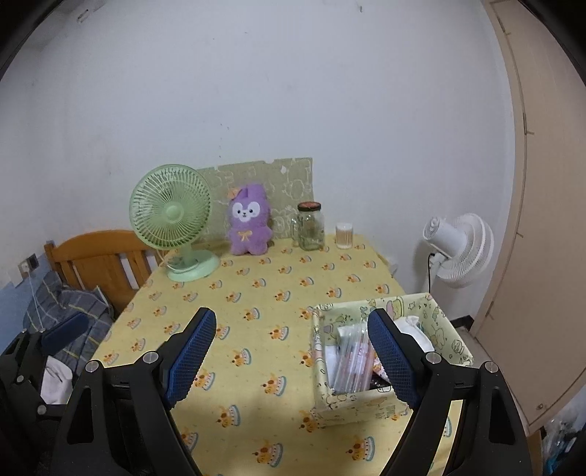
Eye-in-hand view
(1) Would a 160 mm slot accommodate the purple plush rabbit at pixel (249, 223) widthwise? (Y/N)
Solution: Y
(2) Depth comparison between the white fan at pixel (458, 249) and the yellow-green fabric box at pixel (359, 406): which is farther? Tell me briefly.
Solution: The farther one is the white fan.
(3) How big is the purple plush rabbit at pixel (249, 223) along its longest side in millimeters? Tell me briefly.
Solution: Roughly 225 mm at its longest.
